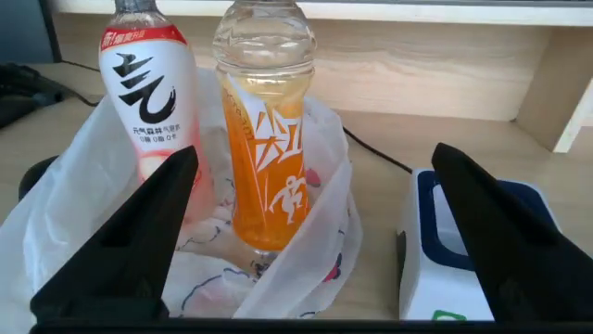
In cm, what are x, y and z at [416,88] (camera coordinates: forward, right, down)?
(50.2, 19.8, -13.0)

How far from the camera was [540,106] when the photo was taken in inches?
17.32

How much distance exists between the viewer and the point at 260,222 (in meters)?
0.235

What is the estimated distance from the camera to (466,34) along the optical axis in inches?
17.67

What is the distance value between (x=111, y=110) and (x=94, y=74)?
0.371m

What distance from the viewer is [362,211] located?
1.031ft

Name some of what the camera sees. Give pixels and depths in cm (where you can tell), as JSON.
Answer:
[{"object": "pink-and-white bottle", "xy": [147, 121], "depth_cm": 22.4}, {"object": "orange drink bottle", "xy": [267, 139], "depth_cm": 19.1}, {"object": "white barcode scanner box", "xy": [461, 251]}]

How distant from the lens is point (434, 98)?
0.505 metres

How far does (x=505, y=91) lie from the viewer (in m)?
0.481

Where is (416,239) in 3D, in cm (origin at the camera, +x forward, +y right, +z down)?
(20.9, 8.2, 4.9)

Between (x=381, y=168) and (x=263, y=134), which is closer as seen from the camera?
(x=263, y=134)

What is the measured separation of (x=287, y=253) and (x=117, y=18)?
7.81 inches

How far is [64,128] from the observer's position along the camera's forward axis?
0.461 metres

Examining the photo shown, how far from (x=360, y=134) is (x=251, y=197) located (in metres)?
0.277

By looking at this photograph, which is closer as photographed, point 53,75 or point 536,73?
point 536,73

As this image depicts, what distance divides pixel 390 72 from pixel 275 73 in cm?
37.7

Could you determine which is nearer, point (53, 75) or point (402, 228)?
point (402, 228)

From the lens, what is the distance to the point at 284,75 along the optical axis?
0.561ft
